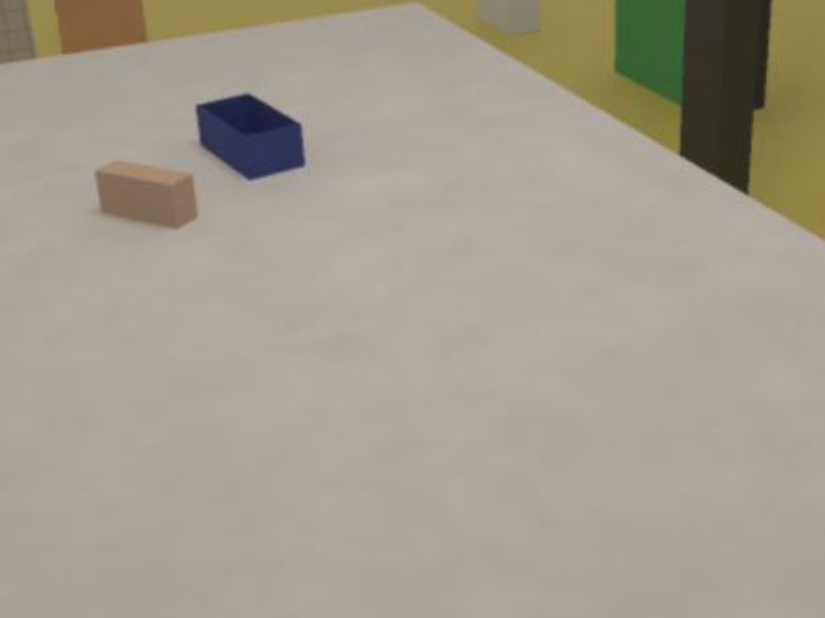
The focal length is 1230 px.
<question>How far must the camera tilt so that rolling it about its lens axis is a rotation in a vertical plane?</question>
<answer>28°</answer>
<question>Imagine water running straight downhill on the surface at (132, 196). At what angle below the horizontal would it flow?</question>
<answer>90°</answer>
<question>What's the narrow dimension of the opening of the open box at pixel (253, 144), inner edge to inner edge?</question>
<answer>5 centimeters</answer>
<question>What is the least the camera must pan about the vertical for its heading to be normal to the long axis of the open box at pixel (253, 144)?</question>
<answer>59°</answer>
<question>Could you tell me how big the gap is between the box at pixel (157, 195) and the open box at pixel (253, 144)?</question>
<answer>8 centimeters</answer>
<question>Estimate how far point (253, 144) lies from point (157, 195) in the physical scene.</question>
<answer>11 centimeters</answer>
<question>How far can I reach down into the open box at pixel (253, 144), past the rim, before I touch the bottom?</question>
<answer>4 centimeters</answer>
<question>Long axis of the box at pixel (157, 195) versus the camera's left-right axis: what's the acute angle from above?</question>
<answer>30°</answer>
